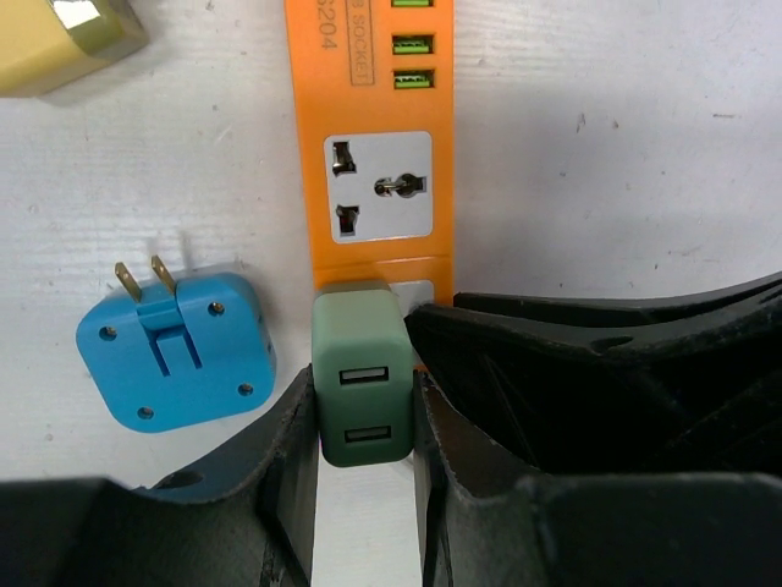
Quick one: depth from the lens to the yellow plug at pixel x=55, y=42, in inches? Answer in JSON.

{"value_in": 5.1}

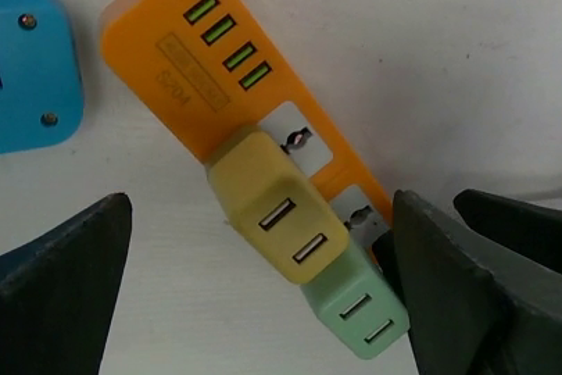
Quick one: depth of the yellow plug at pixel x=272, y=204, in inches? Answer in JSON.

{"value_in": 6.5}

